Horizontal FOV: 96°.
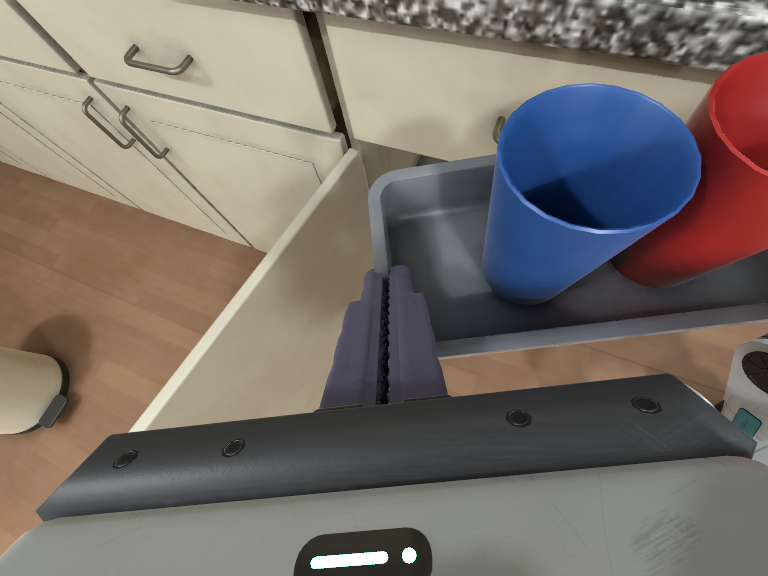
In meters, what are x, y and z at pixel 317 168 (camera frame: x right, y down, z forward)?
(-0.106, -0.191, 0.554)

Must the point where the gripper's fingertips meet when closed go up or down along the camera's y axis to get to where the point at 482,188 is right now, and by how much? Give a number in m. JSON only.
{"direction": "up", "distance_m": 0.066}

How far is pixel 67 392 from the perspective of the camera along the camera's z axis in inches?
44.21

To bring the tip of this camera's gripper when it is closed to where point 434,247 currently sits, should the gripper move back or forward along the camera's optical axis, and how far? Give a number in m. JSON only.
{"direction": "forward", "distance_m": 0.034}

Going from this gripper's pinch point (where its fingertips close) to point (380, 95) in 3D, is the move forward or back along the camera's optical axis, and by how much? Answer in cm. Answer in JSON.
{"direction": "forward", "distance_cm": 16.6}

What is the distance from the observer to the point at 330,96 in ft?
1.480

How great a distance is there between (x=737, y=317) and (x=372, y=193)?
196mm

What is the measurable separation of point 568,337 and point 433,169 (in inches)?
4.87

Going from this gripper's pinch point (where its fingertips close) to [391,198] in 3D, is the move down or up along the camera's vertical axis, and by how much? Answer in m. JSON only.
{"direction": "up", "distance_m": 0.058}

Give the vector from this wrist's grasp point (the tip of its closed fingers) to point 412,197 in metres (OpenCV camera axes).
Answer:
(0.016, -0.060, 0.027)

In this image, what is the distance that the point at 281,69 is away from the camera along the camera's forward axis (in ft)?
1.297

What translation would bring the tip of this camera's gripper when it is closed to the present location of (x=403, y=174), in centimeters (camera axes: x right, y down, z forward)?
(0.9, -7.0, 1.0)

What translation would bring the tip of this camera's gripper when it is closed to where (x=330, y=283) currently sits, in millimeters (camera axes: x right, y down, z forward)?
(-92, -6, 370)

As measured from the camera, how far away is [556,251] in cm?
14.1

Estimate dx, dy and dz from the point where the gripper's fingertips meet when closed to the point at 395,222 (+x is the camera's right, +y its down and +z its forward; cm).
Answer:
(0.5, -4.6, 4.3)

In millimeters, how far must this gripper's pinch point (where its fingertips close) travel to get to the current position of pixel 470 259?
65

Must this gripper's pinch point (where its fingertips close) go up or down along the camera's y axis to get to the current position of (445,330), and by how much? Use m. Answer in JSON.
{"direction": "down", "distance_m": 0.028}

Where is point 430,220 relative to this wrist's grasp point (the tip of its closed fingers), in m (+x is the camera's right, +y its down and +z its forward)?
(0.030, -0.047, 0.042)

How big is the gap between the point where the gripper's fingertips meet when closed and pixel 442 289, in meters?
0.042

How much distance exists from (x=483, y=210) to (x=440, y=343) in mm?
118
